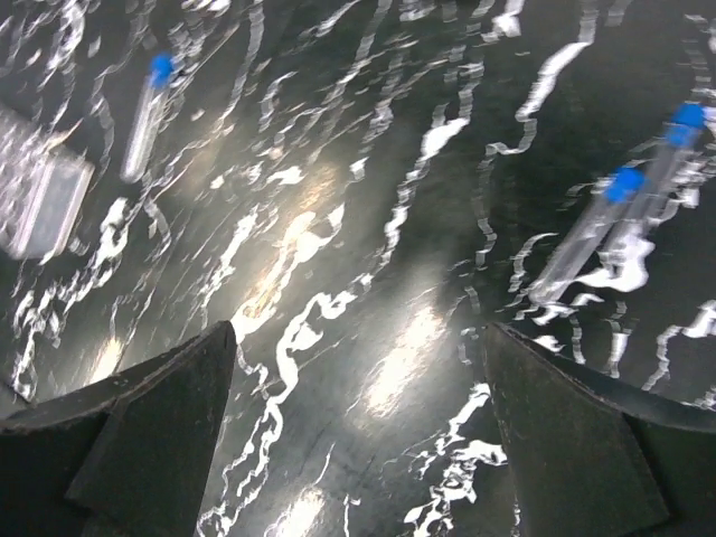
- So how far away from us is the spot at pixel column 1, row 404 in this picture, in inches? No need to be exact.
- Depth: 15 in.
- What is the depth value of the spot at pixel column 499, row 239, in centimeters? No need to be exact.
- About 26 cm from the camera.
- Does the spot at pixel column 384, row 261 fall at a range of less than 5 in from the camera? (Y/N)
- N
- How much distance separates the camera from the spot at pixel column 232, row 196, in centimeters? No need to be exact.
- 30 cm from the camera.
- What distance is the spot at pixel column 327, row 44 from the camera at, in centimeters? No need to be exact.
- Estimated at 27 cm.
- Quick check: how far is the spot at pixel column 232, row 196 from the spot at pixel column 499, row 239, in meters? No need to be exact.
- roughly 0.18 m
